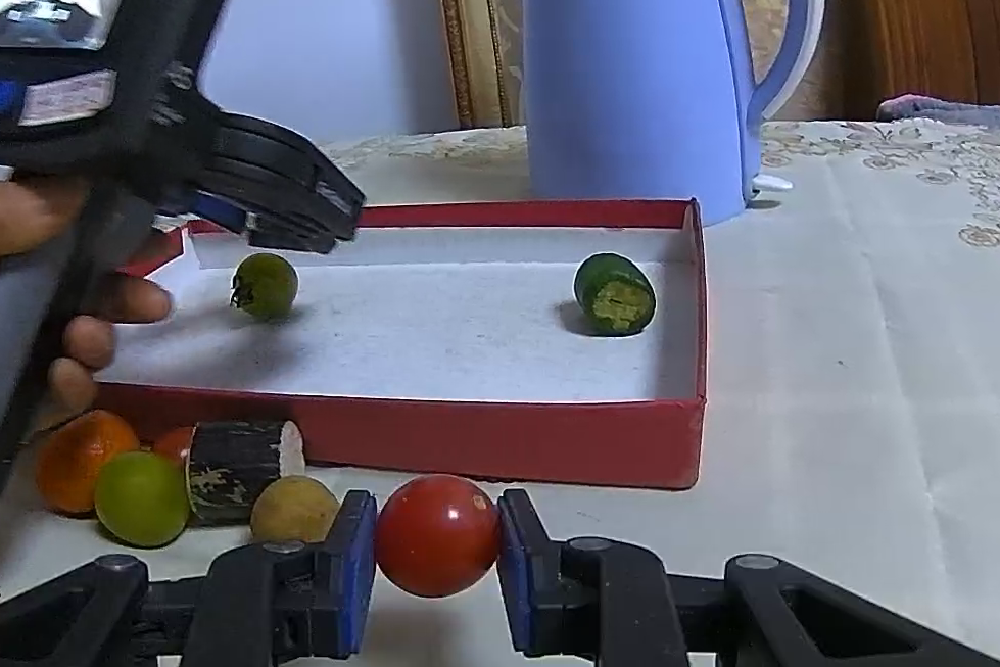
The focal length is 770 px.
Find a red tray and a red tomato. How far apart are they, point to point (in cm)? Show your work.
Red tray: pixel (444, 303), depth ≈ 38.0 cm
Red tomato: pixel (439, 524), depth ≈ 12.9 cm
Gap across the image ≈ 4.6 cm
Depth gap = 38.0 - 12.9 = 25.1 cm
Straight-line distance = √(gap across the image² + depth gap²) = √(4.6² + 25.1²) = 25.5 cm
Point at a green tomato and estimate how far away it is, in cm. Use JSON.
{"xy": [144, 506], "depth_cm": 23.3}
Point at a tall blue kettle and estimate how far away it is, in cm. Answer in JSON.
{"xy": [644, 100], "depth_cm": 41.8}
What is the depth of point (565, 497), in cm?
24.1
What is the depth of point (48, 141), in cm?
18.1
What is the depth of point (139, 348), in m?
0.39
